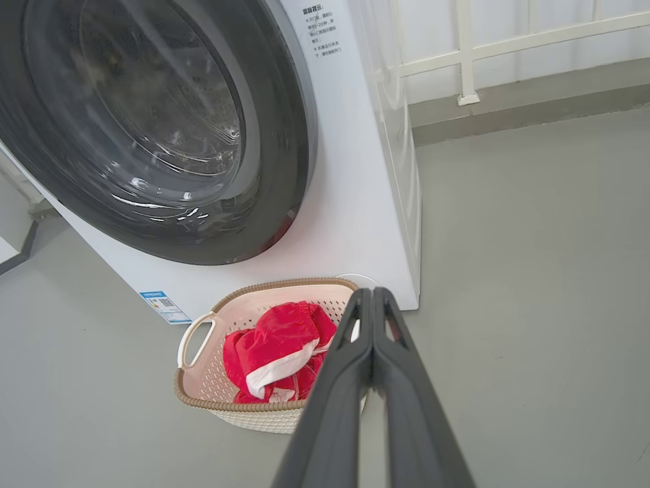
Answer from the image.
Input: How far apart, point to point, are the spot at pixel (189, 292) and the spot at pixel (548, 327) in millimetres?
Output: 696 mm
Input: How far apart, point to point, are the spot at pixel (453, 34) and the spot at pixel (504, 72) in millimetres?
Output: 247 mm
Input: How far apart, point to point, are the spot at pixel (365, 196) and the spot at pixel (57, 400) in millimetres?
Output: 884 mm
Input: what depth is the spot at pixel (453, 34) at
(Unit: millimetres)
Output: 1140 mm
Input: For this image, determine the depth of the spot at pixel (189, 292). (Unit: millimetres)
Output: 727 mm
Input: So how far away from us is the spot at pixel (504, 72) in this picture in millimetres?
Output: 1210 mm
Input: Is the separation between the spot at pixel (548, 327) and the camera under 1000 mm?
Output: Yes
